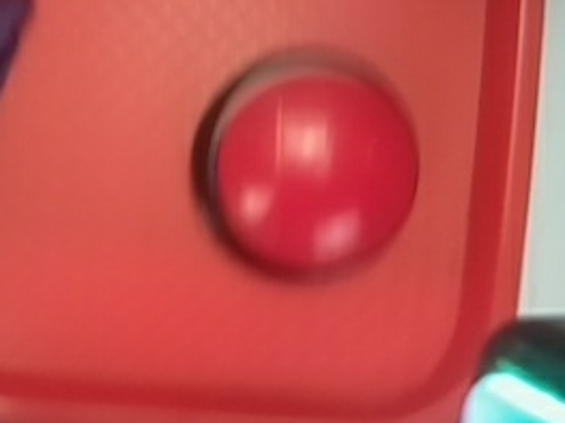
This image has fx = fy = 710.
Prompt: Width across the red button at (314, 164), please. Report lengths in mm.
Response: 74 mm

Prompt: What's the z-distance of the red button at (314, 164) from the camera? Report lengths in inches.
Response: 9.9 in

